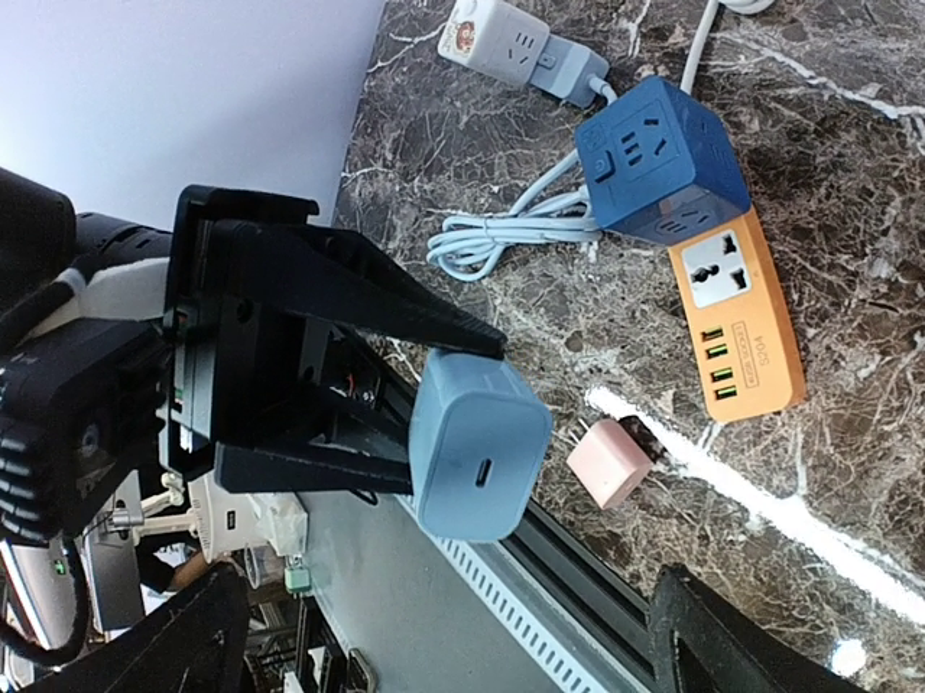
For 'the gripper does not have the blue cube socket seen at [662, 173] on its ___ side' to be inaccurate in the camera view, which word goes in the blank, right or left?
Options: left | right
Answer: right
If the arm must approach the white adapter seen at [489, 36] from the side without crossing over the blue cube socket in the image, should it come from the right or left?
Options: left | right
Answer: left
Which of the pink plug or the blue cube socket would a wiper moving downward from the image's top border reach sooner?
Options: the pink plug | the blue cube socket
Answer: the blue cube socket
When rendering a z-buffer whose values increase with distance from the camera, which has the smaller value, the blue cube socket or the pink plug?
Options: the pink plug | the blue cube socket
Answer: the blue cube socket
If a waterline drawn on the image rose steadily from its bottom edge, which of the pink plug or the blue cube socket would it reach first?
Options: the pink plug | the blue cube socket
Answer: the pink plug
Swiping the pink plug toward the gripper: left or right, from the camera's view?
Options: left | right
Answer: left
